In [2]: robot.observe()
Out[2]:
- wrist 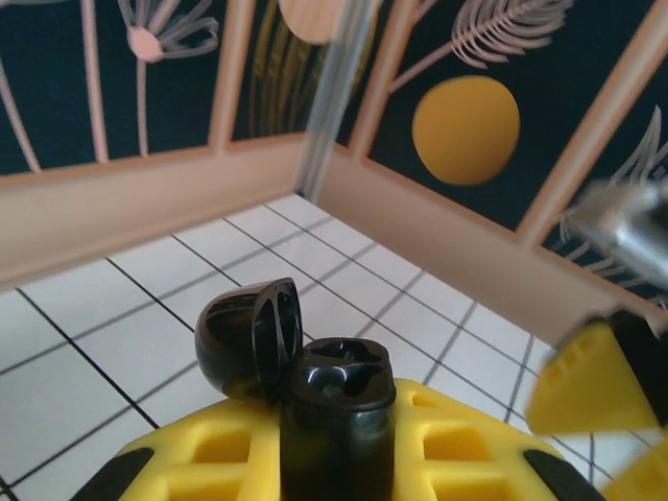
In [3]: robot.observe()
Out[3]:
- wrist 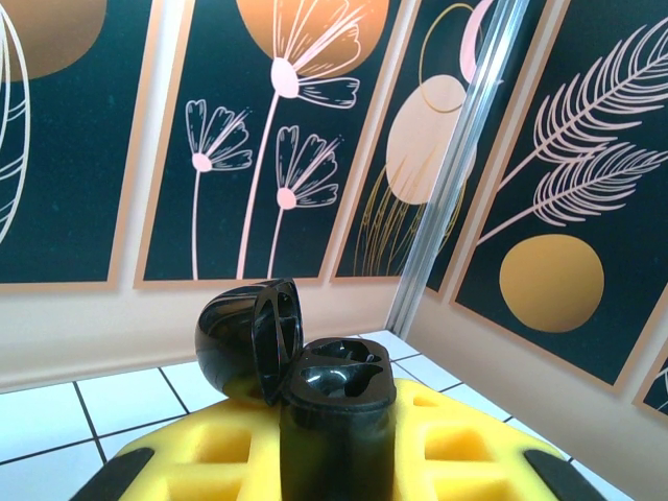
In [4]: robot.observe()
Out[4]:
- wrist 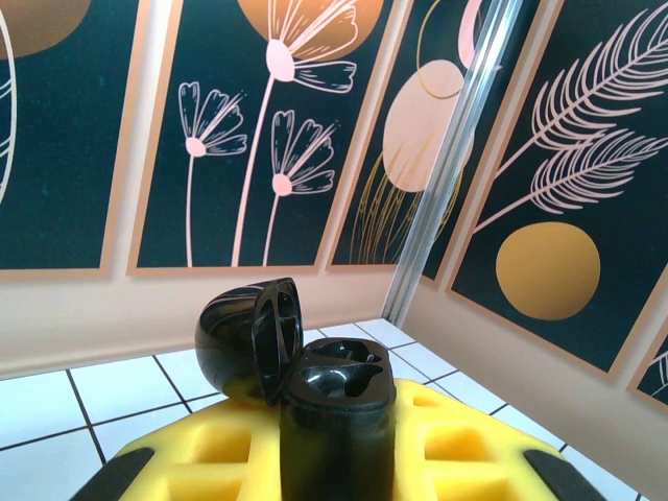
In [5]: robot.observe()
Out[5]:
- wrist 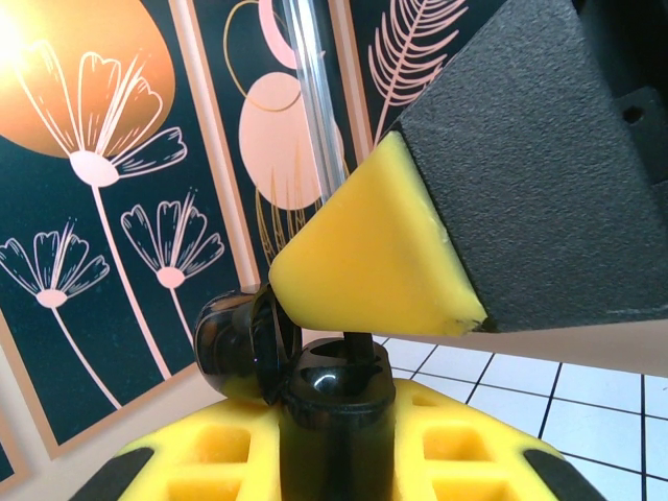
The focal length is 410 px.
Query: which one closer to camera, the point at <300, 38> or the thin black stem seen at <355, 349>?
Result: the thin black stem seen at <355, 349>
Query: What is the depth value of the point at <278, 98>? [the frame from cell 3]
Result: 56.1 centimetres
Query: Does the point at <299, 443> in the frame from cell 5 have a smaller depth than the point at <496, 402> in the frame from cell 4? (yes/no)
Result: yes
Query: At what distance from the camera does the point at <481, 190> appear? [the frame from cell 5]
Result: 6.0 centimetres
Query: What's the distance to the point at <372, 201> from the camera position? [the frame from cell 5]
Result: 6.5 centimetres
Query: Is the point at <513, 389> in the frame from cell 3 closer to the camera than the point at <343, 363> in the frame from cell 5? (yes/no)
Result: no
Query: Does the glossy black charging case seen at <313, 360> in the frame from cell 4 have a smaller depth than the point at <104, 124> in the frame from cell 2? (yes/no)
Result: yes
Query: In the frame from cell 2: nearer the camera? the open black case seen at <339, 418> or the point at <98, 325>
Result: the open black case seen at <339, 418>
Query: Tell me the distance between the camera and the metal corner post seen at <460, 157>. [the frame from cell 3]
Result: 84.8 centimetres
